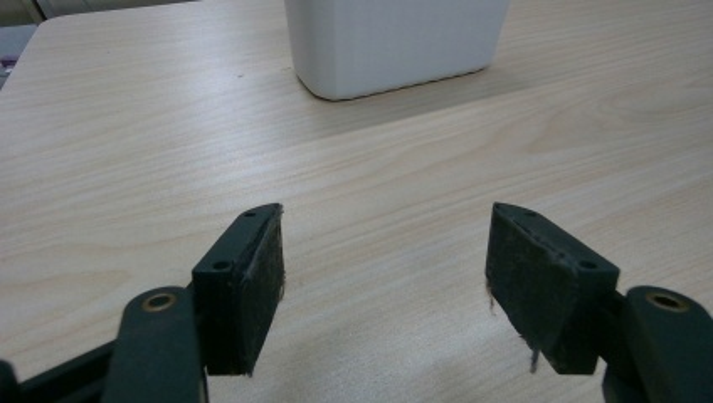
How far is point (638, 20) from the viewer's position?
356mm

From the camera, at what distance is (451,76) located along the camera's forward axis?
257 mm

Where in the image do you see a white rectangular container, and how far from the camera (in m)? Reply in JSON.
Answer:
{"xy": [396, 42], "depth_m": 0.218}

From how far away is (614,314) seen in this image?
6.6 centimetres

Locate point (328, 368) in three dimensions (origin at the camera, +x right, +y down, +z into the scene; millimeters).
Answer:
(-9, 53, 115)

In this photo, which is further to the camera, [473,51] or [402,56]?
[473,51]

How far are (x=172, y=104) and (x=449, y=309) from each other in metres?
0.206

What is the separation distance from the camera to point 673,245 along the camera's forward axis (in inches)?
6.04

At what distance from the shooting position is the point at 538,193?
0.575 feet

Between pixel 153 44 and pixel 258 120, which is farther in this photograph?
pixel 153 44

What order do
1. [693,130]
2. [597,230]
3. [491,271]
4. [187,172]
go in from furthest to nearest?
[693,130]
[187,172]
[597,230]
[491,271]

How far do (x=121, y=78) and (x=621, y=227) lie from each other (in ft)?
1.030

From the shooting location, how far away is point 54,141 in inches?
7.83

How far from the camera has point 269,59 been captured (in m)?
0.281

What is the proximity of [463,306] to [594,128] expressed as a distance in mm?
158

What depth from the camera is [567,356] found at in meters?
0.071

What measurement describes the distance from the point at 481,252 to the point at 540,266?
2.87 inches

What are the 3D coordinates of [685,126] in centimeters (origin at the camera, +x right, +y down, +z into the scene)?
(20.0, -4.6, 22.0)
